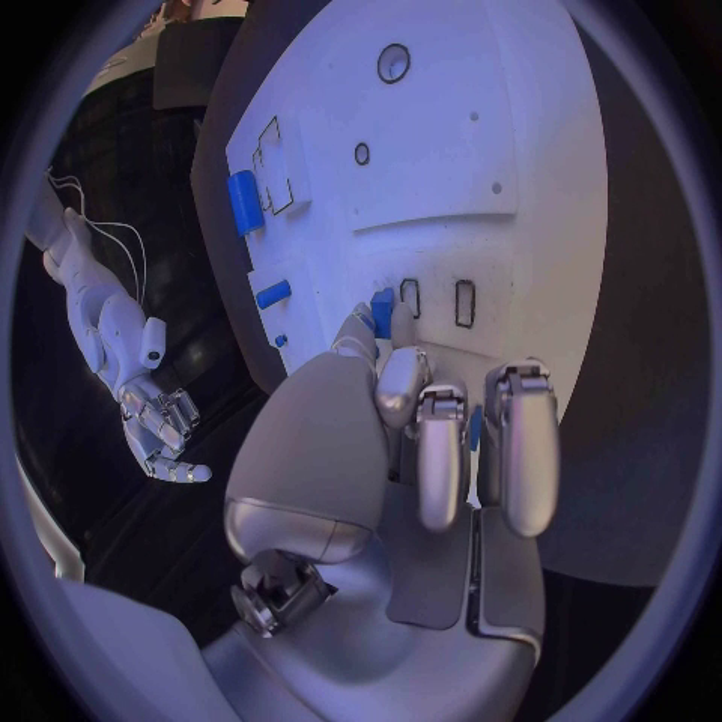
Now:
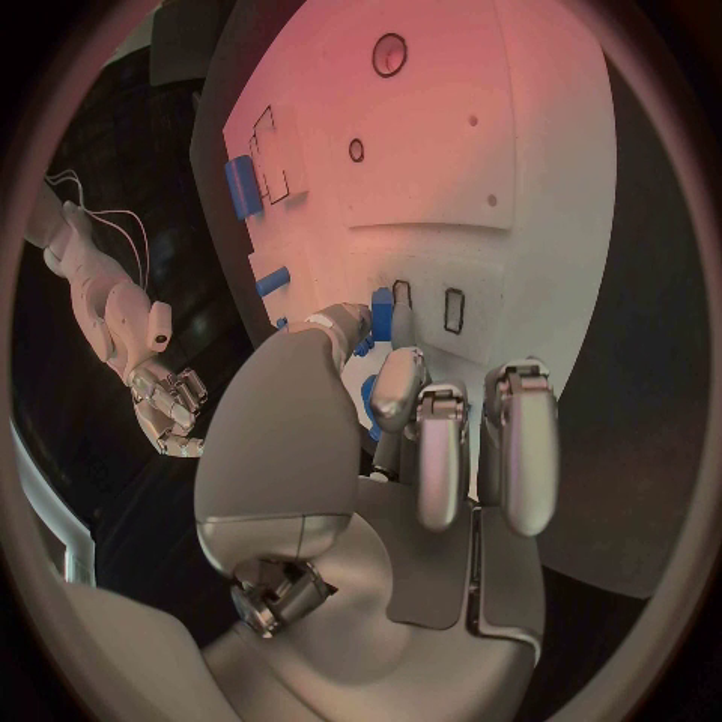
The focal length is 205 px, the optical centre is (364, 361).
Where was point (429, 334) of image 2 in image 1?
[439, 332]
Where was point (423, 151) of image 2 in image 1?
[428, 148]
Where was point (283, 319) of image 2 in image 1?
[282, 337]
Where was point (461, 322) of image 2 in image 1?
[472, 315]
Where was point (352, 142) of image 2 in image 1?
[358, 146]
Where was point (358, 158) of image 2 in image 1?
[364, 161]
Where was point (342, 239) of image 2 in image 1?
[346, 246]
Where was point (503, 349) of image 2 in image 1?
[516, 340]
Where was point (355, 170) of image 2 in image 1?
[361, 173]
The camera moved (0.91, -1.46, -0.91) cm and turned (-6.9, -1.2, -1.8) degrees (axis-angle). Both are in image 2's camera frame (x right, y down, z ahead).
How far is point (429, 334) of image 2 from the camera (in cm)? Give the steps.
In image 1: (439, 332)
Lens distortion: small
With the camera's turn undone = (439, 332) rotated by (6.9, 1.2, 1.8) degrees = (447, 308)
Disparity in y = 308 - 334 = -26 px
Pixels from centre = 308 - 361 = -53 px
Depth = (focal length * move down - pixels from centre * move ahead) / disparity = (205 * (-1.46) - (-53) * (-0.91)) / (-26) = (-299.3 - 48.23) / (-26) = -347.53 / (-26) = 13.4 cm
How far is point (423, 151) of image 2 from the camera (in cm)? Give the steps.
In image 1: (428, 148)
Lens distortion: too large to triangulate
Depth ~ 8.2 cm
